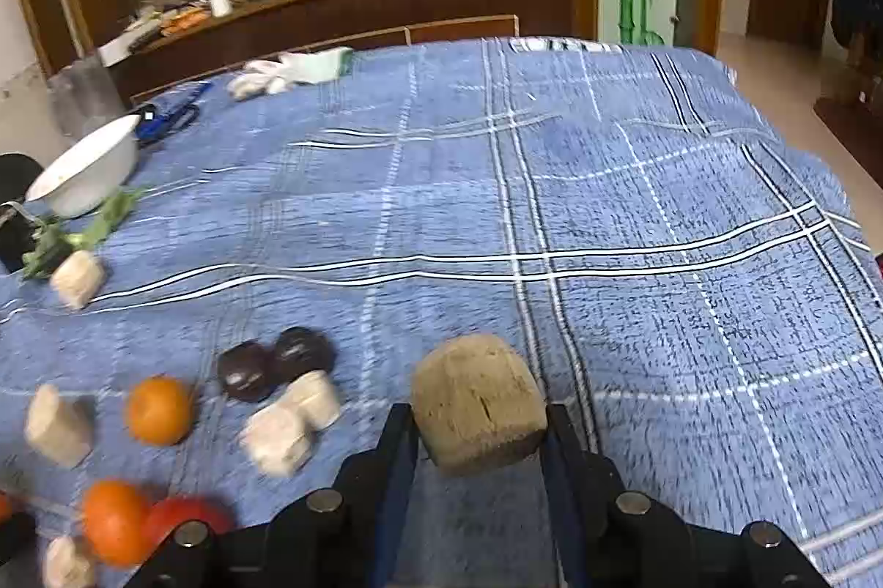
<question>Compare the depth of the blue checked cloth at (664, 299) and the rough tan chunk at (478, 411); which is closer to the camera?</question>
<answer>the rough tan chunk</answer>
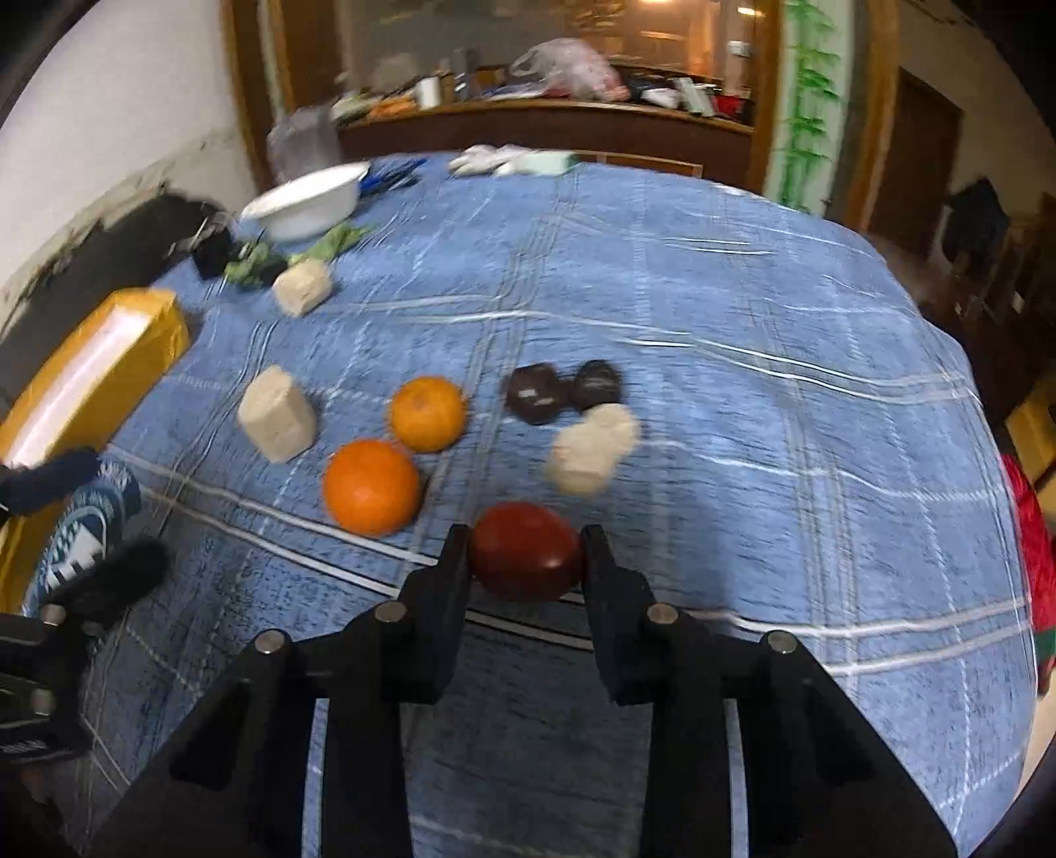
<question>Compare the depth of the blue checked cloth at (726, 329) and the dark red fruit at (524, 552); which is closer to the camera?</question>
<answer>the dark red fruit</answer>
